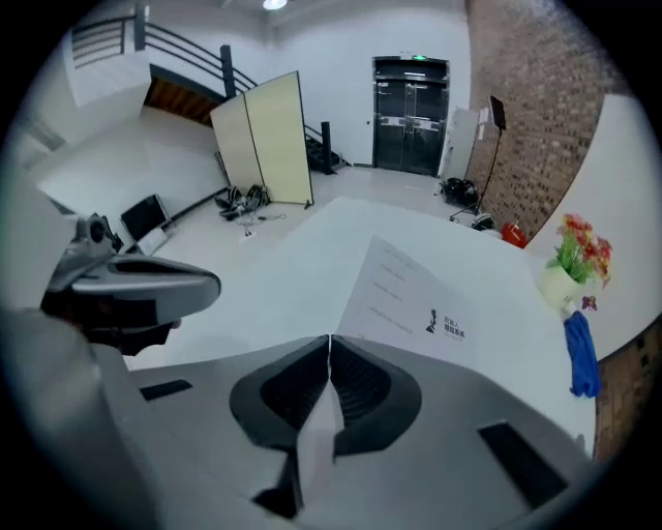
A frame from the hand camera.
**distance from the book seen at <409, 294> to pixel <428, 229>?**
22.7 cm.

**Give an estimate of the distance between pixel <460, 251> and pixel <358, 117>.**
518.1 cm.

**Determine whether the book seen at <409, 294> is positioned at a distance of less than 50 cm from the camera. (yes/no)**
Yes.

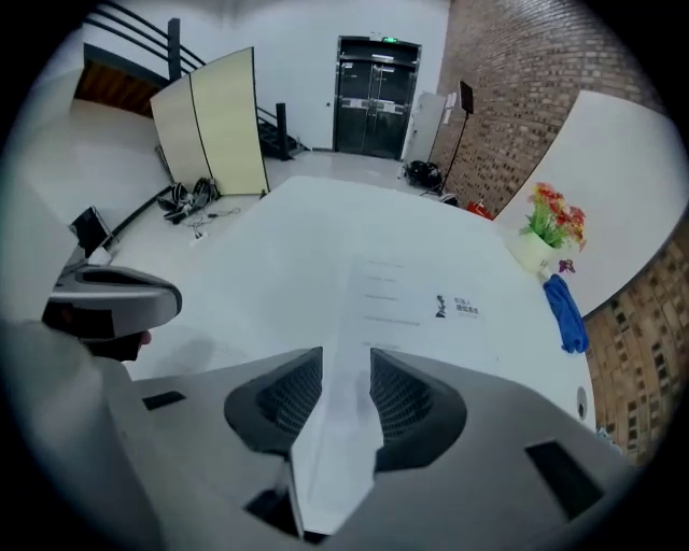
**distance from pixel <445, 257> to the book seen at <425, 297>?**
10.2 cm.

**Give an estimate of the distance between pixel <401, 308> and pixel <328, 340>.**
8.8 cm.

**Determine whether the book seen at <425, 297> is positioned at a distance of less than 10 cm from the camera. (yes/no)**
No.

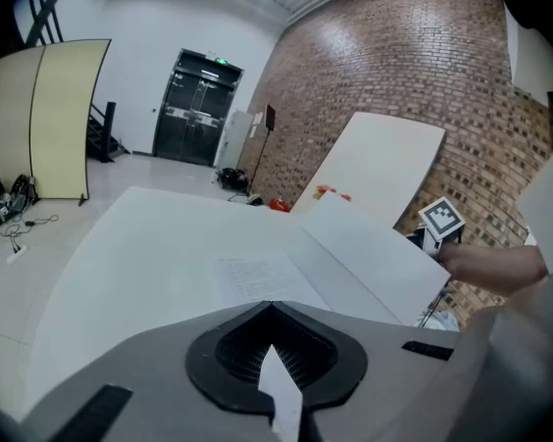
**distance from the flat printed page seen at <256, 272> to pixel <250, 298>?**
6.1 cm.

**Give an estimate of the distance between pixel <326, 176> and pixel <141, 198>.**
139.1 cm.

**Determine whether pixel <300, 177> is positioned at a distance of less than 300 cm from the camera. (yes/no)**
Yes.

